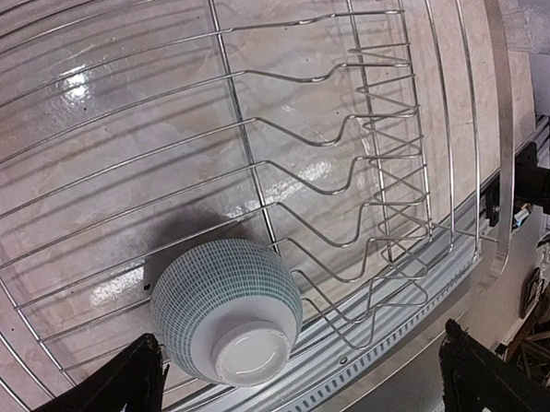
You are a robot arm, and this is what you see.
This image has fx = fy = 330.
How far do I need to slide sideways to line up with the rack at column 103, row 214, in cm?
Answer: In the left-right direction, the rack at column 103, row 214 is displaced from the claw by 13.2 cm to the left.
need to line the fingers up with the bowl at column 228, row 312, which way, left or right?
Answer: With the gripper as reference, the bowl at column 228, row 312 sits to the left.
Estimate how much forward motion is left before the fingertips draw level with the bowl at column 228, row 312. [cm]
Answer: The gripper's remaining advance to be level with the bowl at column 228, row 312 is 6.6 cm.
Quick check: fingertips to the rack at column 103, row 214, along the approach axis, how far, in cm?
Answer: Moving straight along its axis, the tool tip reaches the level of the rack at column 103, row 214 after 10.7 cm.
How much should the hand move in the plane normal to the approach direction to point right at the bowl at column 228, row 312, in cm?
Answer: Aligning the claw with the bowl at column 228, row 312 in the gripper's frame takes 4.0 cm to the left and 5.4 cm down.
